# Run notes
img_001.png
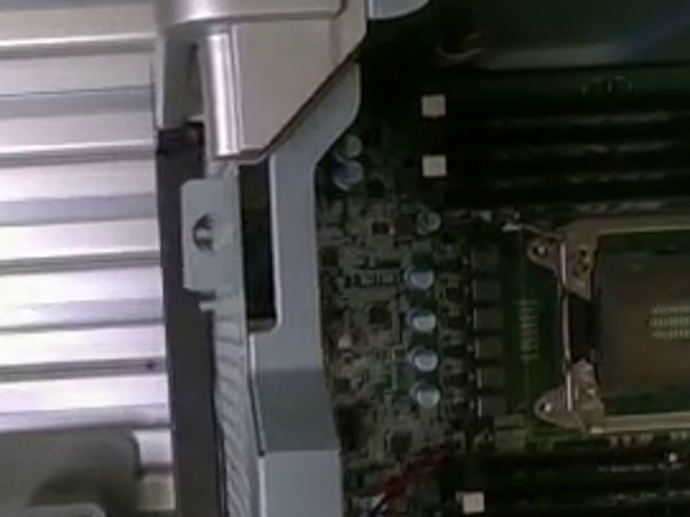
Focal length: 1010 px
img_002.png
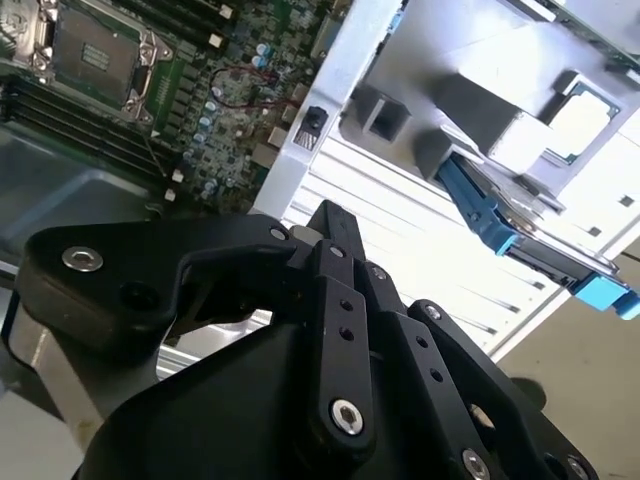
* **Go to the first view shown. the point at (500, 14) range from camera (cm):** 30
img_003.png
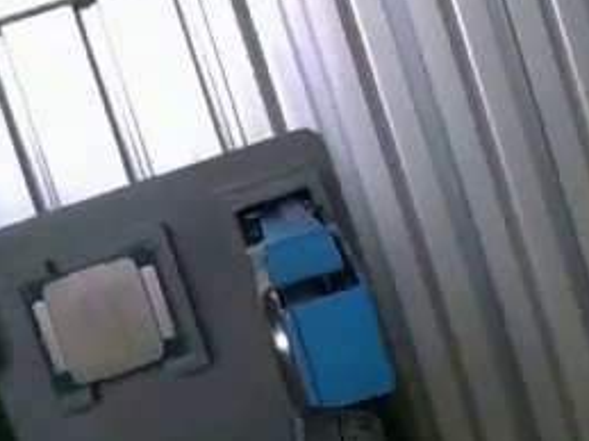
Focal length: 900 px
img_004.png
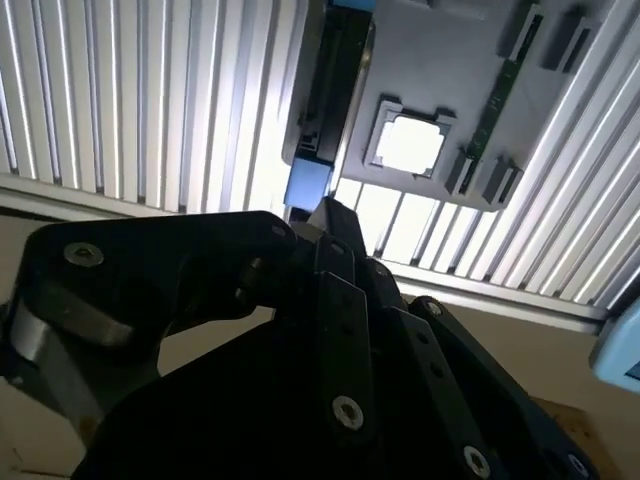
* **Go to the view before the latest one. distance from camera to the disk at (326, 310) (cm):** 21
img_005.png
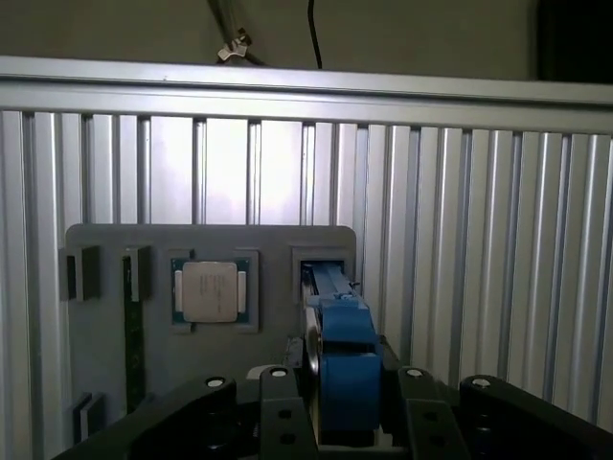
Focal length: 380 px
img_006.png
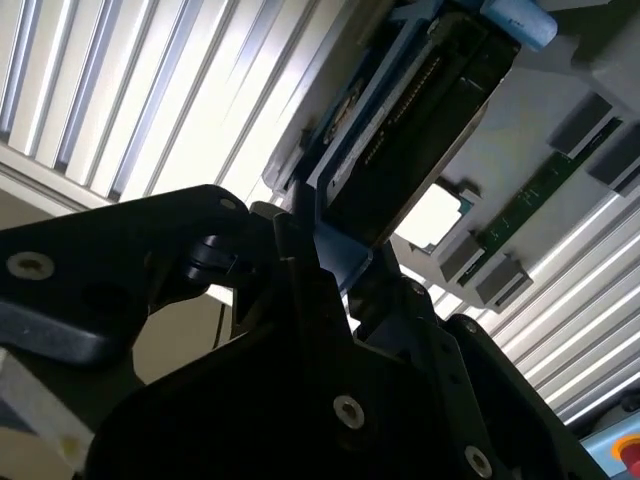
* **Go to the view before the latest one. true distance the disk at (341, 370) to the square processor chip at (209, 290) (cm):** 15
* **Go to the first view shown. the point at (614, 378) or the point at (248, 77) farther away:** point at (614, 378)
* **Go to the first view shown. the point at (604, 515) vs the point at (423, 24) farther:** point at (604, 515)
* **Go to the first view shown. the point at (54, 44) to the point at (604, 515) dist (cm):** 26
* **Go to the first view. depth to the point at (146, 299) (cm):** 37
